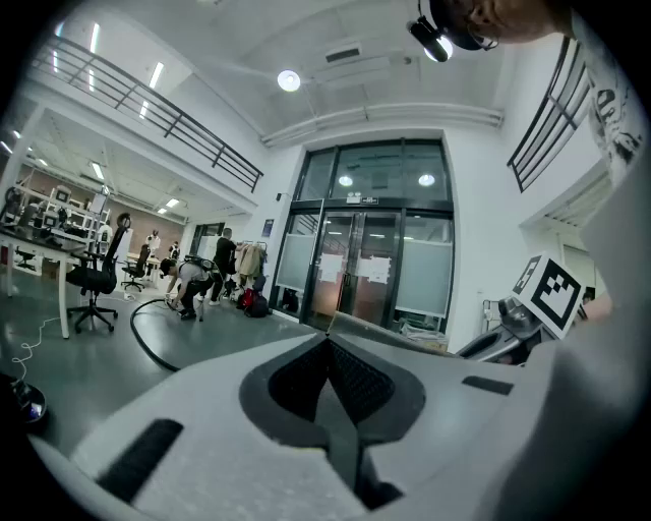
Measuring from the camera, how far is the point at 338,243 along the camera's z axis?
123.64 inches

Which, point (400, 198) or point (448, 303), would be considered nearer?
point (448, 303)

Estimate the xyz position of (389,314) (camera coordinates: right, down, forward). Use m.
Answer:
(1.109, 0.989, 2.460)

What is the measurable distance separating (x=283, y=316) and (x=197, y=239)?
600.1cm

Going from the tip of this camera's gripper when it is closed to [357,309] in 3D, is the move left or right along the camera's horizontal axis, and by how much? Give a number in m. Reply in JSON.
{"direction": "right", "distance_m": 0.596}

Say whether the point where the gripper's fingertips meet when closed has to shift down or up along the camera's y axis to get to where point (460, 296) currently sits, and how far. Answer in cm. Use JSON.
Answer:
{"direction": "down", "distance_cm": 49.8}

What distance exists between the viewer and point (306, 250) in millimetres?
3446

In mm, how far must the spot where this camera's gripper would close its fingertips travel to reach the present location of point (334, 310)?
2984

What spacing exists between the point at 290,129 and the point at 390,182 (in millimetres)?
3183

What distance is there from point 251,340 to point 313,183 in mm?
3819

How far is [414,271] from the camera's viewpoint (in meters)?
2.436

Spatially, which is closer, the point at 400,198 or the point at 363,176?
the point at 400,198

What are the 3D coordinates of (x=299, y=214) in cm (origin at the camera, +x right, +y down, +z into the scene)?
(-65.2, -112.3, 379.0)

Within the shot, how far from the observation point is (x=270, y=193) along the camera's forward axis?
12.634 feet

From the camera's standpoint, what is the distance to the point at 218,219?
16.753ft

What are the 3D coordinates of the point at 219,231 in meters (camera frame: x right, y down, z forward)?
(-4.022, -1.015, 5.106)

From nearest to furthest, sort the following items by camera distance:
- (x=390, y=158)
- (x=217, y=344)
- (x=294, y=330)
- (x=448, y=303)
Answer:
(x=217, y=344) → (x=448, y=303) → (x=294, y=330) → (x=390, y=158)

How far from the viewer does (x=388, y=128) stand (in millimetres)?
2875

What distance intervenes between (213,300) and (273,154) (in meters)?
4.601

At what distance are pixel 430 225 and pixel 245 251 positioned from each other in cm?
379.2

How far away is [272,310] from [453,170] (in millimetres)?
4788

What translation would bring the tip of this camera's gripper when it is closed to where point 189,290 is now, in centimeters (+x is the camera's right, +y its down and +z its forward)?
(-198.1, 41.9, 167.1)

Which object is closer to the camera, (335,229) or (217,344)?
(217,344)

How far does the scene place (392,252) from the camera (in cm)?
267.4

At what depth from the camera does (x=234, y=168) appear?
10.675ft

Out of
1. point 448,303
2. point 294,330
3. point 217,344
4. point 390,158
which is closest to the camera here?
point 217,344

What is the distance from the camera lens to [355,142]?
11.742 ft
